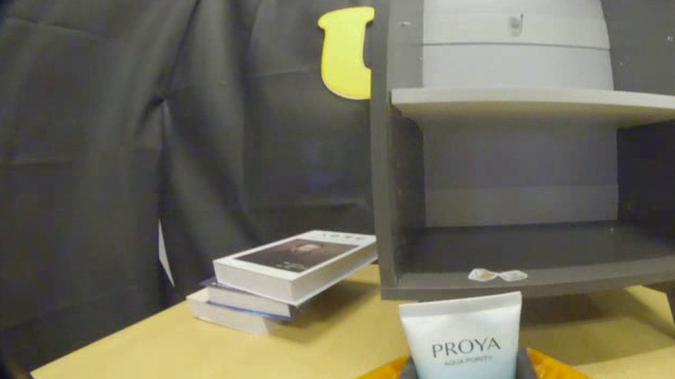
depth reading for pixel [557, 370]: 3.8 inches
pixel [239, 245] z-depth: 40.9 inches
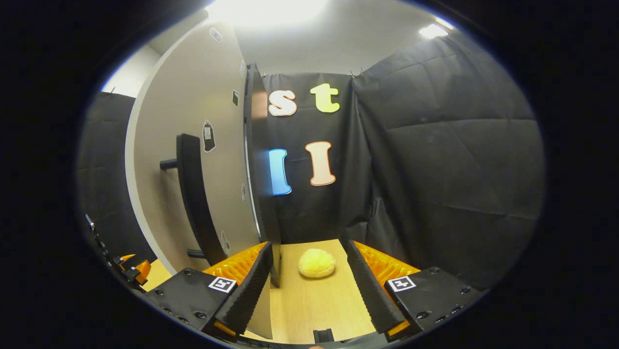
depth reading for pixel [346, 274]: 19.8 inches
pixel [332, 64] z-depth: 39.1 inches
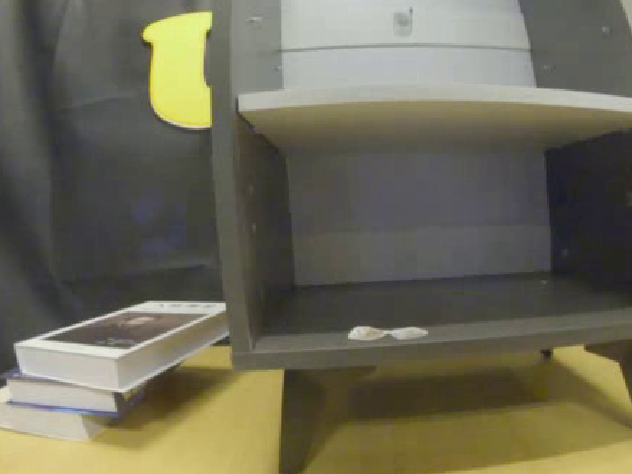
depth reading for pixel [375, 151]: 23.0 inches
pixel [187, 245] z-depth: 35.3 inches
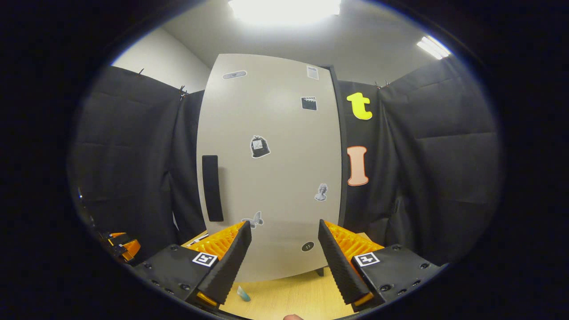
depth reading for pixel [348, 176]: 34.4 inches
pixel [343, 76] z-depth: 38.4 inches
